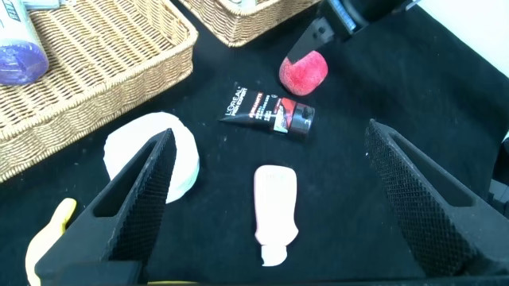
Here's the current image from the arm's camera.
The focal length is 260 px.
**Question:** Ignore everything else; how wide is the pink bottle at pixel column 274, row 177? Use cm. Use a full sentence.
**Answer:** The true width of the pink bottle at pixel column 274, row 177 is 4.6 cm.

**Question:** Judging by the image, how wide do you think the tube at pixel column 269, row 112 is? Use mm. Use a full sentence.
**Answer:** A grasp on the tube at pixel column 269, row 112 requires a jaw opening of about 53 mm.

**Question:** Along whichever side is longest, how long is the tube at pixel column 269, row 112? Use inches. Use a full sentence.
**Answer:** The true length of the tube at pixel column 269, row 112, not its pixel size, is 4.7 in.

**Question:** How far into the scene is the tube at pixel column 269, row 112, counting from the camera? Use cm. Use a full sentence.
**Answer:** The tube at pixel column 269, row 112 appears at a camera distance of 35.3 cm.

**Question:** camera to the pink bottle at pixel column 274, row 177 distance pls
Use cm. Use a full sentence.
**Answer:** The pink bottle at pixel column 274, row 177 has a depth from the camera of 31.8 cm.

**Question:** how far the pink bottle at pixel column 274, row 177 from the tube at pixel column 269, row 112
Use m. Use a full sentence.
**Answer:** From the pink bottle at pixel column 274, row 177 to the tube at pixel column 269, row 112 it is 0.092 m.

